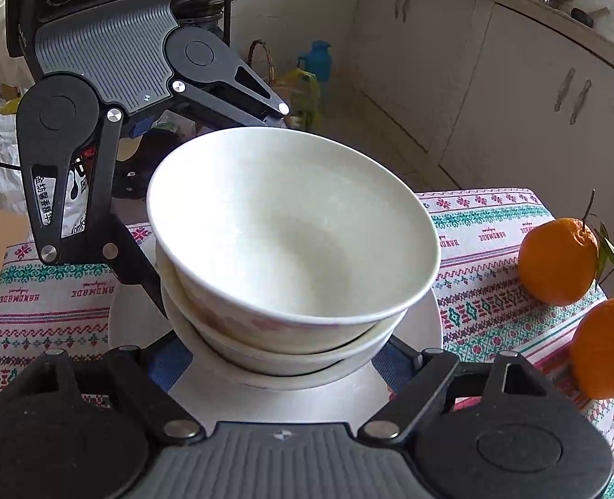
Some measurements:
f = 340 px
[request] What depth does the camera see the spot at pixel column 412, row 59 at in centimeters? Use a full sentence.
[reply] In this image, the depth of the spot at pixel column 412, row 59 is roughly 119.7 cm.
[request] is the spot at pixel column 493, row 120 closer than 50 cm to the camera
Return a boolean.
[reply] false
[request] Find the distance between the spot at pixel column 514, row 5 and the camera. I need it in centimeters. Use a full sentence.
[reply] The depth of the spot at pixel column 514, row 5 is 66.0 cm.
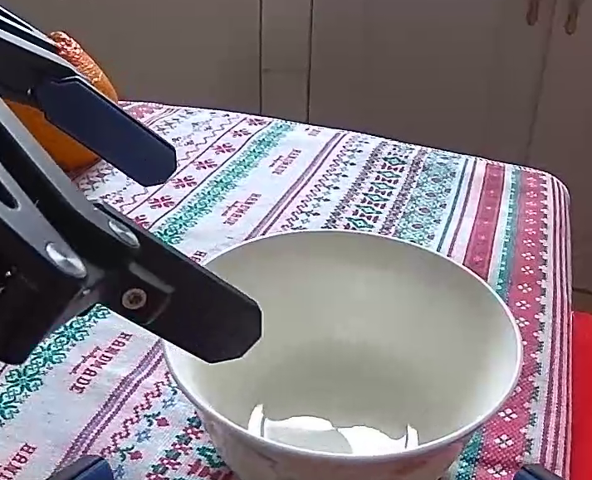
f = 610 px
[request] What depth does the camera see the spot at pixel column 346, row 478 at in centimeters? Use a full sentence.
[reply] In this image, the depth of the spot at pixel column 346, row 478 is roughly 14.8 cm.
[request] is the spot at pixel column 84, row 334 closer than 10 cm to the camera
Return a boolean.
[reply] false
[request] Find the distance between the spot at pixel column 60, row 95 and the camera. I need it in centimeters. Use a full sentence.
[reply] The depth of the spot at pixel column 60, row 95 is 18.8 cm.
